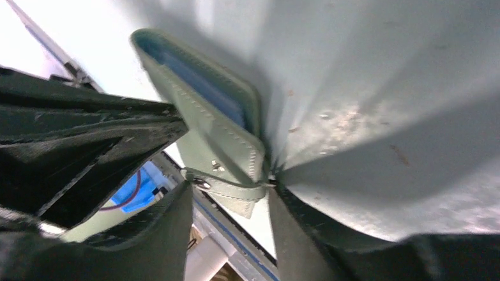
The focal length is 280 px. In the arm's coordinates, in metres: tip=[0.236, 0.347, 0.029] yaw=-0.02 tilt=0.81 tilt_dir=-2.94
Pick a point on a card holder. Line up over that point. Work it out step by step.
Card holder: pixel (214, 99)
Where the gripper would land: (230, 183)
Gap right in the image: about -0.015 m
Gap up in the image: about 0.052 m
Image right, in the arm's axes = (cos(yaw), sin(yaw)) = (cos(-0.02), sin(-0.02)) = (1.000, -0.020)
Image up, in the arm's axes = (-sin(yaw), cos(yaw)) = (0.020, 1.000)
Move = gap right * image right + gap up * image up = -0.015 * (1.000, -0.020) + 0.052 * (0.020, 1.000) = (-0.014, 0.052) m
Goal = tip + move = (0.236, 0.347) + (-0.014, 0.052) = (0.222, 0.399) m
Distance to move = sqrt((-0.014)^2 + 0.052^2) = 0.054 m
Lined up before the move (within 0.02 m)? 0.054 >= 0.02, so no
